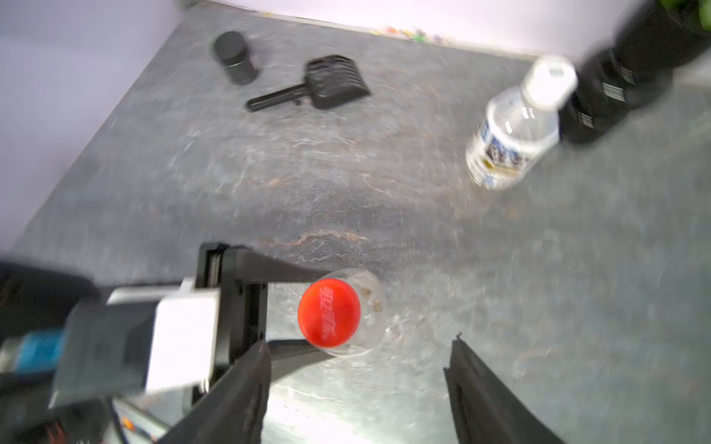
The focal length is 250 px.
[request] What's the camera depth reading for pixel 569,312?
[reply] The camera sees pixel 569,312 at a depth of 326 mm.
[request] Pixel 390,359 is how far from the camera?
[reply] Pixel 390,359 lies at roughly 323 mm from the camera.
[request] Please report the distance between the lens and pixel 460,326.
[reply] The z-distance from the camera to pixel 460,326 is 330 mm.
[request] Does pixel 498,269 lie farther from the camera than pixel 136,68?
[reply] Nope
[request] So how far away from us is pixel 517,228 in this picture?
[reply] The photo places pixel 517,228 at a depth of 368 mm.
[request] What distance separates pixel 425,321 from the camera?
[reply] The camera is separated from pixel 425,321 by 335 mm.
